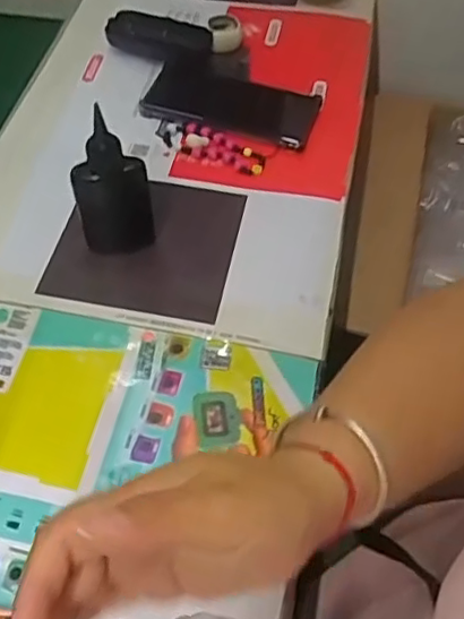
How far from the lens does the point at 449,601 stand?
325 mm

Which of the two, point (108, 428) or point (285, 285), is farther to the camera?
point (285, 285)

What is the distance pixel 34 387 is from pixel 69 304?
7.3 cm

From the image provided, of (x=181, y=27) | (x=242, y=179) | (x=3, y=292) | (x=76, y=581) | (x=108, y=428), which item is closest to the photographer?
(x=76, y=581)

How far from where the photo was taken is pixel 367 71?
72.3cm

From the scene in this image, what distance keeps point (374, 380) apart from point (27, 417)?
0.247 metres

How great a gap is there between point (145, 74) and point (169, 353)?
12.96 inches

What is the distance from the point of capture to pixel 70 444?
46.7cm

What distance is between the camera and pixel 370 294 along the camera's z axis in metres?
0.795

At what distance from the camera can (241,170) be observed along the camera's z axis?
61.7 centimetres

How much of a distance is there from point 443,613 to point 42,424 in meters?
0.282

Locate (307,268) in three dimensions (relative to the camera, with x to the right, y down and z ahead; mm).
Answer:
(61, -33, 555)

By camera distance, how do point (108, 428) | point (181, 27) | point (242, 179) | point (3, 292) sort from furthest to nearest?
point (181, 27) → point (242, 179) → point (3, 292) → point (108, 428)

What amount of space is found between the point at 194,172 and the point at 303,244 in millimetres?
123

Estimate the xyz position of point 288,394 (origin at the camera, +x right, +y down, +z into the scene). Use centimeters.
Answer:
(4.0, 6.0, 49.2)

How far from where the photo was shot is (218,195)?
60.4 cm

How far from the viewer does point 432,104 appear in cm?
83.0

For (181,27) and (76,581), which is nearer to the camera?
(76,581)

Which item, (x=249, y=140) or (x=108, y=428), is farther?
(x=249, y=140)

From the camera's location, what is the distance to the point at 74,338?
1.699 feet

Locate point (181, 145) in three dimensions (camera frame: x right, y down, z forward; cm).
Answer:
(-4.8, -15.4, 63.1)

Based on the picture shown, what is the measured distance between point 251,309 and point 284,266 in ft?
0.170

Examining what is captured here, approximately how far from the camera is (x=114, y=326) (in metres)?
0.523
